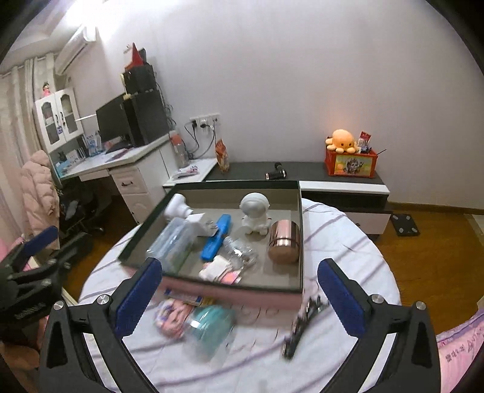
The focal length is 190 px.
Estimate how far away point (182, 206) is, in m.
0.367
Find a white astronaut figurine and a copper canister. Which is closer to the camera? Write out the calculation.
White astronaut figurine: at (254, 205), depth ≈ 30.6 cm
Copper canister: at (284, 235), depth ≈ 26.2 cm
Depths: 26.2 < 30.6
Closer to the camera: copper canister
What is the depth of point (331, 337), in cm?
16.4
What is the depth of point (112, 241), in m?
1.493
